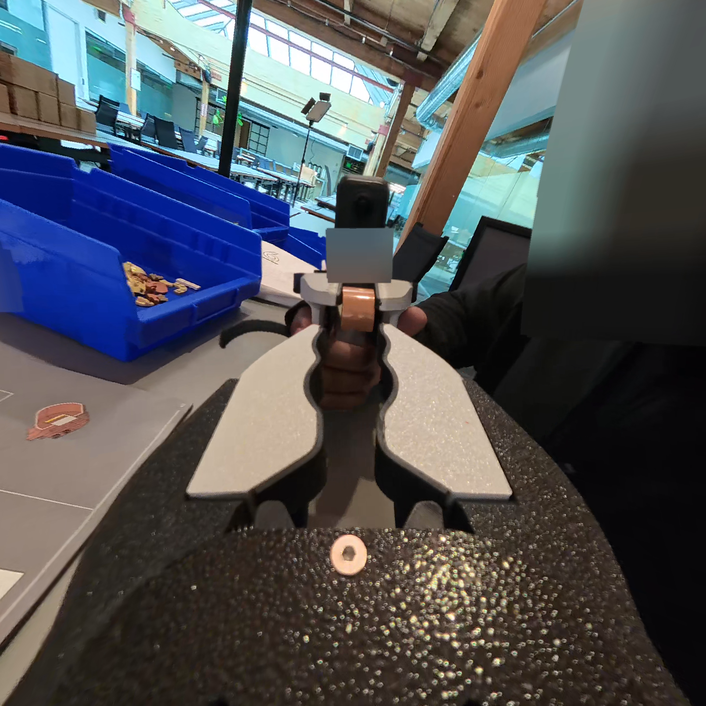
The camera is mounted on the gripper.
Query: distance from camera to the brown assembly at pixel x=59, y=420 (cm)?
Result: Its depth is about 19.2 centimeters.
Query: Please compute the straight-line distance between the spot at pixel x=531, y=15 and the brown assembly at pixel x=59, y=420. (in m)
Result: About 2.010 meters apart.
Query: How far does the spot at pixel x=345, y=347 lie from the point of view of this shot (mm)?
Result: Around 222 millimeters.
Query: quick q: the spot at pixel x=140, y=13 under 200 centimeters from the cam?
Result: no
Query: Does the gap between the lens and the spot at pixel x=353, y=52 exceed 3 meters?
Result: yes
